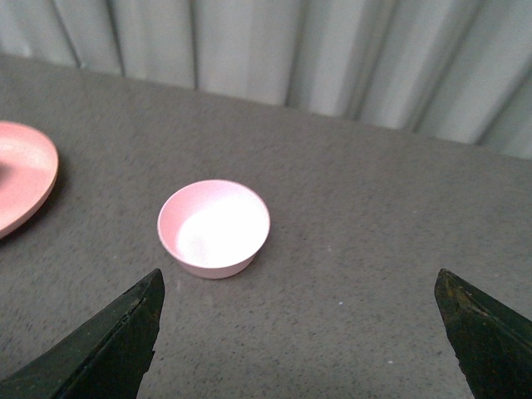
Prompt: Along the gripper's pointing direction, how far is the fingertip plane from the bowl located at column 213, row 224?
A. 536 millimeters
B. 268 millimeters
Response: B. 268 millimeters

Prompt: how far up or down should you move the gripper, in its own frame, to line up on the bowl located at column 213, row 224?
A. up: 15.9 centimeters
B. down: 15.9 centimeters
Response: B. down: 15.9 centimeters

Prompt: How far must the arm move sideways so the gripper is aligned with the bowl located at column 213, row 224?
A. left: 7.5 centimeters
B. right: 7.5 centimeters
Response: A. left: 7.5 centimeters

